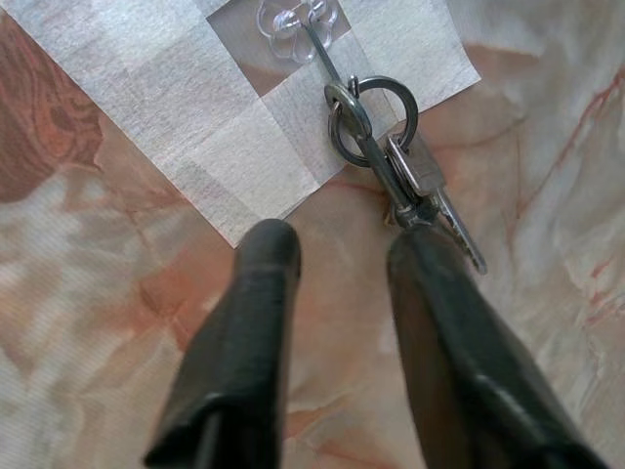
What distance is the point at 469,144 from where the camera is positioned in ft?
0.503

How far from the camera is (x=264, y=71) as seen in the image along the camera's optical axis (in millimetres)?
115

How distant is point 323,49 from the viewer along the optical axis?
12.0cm

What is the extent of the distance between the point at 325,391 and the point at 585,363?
0.648ft

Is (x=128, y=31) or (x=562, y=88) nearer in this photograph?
(x=128, y=31)

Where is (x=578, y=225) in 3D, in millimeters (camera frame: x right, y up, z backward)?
(134, 6, -201)

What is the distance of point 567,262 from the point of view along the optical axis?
0.208 metres

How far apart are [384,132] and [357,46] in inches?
1.14

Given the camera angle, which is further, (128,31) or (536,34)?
(536,34)

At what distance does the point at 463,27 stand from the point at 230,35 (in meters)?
0.081

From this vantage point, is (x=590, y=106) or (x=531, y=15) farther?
(x=590, y=106)

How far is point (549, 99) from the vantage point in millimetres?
163

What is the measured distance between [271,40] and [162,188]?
53 millimetres

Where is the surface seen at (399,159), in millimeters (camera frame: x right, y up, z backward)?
(27, 25, -129)

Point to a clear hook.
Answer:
(298, 15)

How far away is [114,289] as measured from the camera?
0.121 metres

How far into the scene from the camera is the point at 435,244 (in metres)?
0.088

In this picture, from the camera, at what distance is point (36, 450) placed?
128 millimetres
